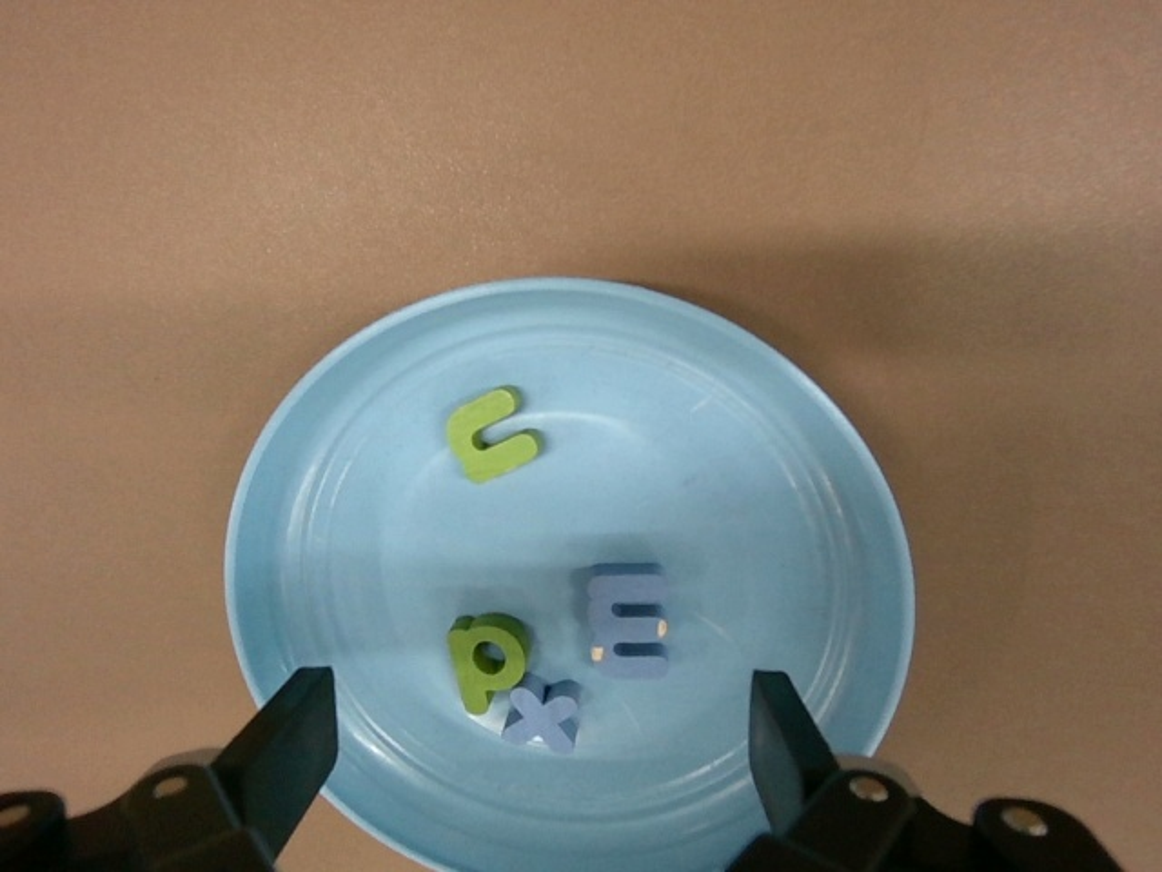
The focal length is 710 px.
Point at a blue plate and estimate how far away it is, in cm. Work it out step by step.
Position in the image: (364, 364)
Endpoints: (226, 575), (912, 575)
Apparent size = 912 - 226 = 686 px
Actual size ≈ 19.4 cm
Distance = focal length * actual size / apparent size = 710 * 19.4 / 686 = 20.1 cm
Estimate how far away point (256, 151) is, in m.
0.201
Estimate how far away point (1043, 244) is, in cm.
18.9
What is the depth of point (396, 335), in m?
0.187
